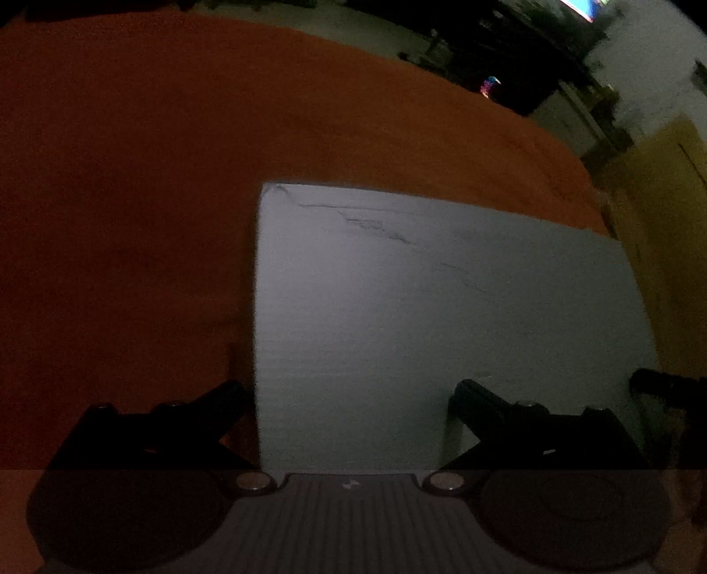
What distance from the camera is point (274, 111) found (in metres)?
0.38

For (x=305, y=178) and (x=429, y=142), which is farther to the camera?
(x=429, y=142)

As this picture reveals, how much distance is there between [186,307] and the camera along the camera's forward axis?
249mm

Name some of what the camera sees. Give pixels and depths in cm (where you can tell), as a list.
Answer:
- orange cloth (133,199): 26.2 cm
- white box (424,318)

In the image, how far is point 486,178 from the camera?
1.620 ft

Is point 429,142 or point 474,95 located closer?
point 429,142

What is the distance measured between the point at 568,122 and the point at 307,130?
1.14 m

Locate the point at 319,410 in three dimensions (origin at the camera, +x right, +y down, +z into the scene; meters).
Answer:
(-0.012, 0.039, 0.127)

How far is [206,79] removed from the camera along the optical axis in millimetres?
365

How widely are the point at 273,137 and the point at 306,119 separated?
0.07 meters

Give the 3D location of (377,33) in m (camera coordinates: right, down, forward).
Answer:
(0.216, -2.143, 1.855)

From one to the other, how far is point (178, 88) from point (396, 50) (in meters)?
2.17

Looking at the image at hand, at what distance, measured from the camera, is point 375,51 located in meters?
1.66

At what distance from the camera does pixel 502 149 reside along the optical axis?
1.883ft

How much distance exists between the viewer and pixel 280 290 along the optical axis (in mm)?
141

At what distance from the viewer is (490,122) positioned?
61.9 cm

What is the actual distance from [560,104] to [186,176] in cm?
138.3

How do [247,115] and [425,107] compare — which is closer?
[247,115]
